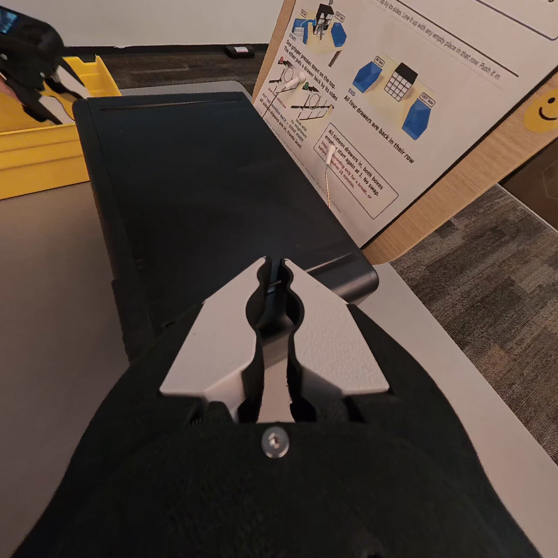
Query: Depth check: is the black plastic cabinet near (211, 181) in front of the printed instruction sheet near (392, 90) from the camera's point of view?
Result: Yes.
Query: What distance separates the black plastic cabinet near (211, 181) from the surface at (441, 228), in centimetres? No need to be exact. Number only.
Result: 187
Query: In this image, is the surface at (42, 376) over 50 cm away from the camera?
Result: No.
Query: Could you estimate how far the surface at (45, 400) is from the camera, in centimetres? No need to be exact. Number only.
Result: 27
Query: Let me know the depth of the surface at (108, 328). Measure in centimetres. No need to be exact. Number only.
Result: 32
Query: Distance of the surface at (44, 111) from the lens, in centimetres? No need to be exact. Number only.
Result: 37
